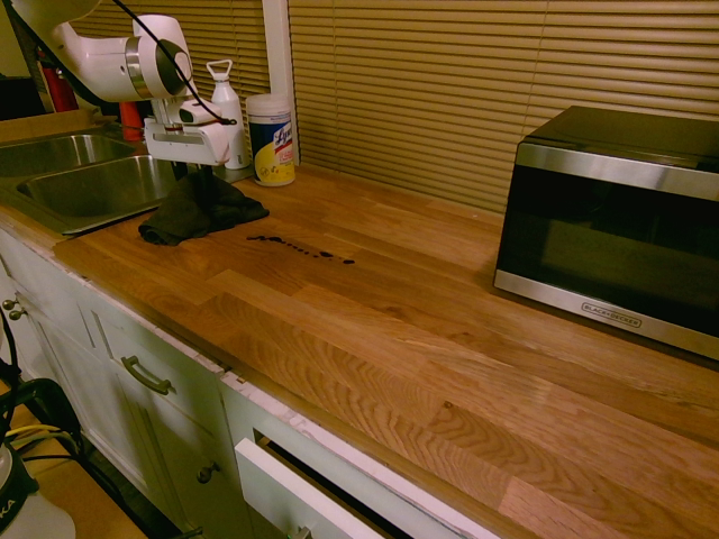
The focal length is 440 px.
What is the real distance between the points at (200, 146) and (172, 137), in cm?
7.8
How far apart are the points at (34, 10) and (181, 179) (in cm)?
40.6
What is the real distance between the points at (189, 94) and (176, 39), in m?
0.090
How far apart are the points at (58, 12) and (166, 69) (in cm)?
18.4
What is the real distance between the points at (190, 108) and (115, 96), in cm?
12.3
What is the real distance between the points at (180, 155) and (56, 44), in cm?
28.4
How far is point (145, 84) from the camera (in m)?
0.704
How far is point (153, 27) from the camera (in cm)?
72.6
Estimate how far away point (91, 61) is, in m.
0.682
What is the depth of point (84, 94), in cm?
70.9
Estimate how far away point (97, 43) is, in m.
0.692
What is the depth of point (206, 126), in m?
0.808
